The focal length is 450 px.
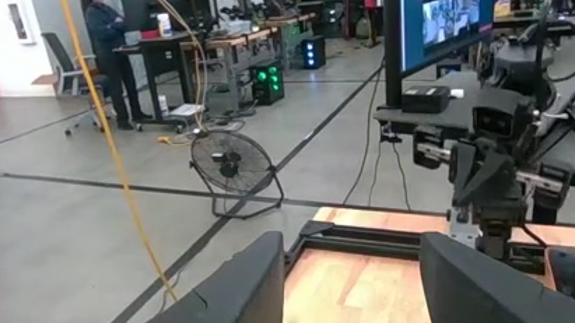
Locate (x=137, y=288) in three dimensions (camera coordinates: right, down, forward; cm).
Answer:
(-74.6, 63.7, 227.7)

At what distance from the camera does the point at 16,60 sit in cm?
599.6

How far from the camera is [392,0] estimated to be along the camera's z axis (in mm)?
1096

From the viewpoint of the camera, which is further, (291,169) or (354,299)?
(291,169)

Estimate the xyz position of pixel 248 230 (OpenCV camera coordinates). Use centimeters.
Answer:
(-23.3, 41.4, 273.8)

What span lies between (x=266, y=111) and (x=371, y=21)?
230.6 centimetres

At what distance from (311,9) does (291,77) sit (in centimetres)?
97.5

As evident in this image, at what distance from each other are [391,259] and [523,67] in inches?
18.37

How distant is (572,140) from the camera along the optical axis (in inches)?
44.80

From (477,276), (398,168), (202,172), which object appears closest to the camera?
(477,276)

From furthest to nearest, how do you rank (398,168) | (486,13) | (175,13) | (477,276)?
1. (175,13)
2. (398,168)
3. (486,13)
4. (477,276)

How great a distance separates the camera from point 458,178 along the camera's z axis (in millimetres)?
515

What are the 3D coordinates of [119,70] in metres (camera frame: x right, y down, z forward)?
(-1.701, -0.922, 4.665)

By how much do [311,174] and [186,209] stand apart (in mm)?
945

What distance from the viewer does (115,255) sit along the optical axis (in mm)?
2597

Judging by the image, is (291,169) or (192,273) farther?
(291,169)

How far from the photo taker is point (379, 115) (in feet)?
4.313

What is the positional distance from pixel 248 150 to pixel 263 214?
0.424 meters

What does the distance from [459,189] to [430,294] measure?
0.443m

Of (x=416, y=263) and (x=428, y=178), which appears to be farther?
(x=428, y=178)

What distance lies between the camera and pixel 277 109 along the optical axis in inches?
202.91

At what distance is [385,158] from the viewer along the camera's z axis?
352.1 centimetres

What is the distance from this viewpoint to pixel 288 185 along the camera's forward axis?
10.690ft
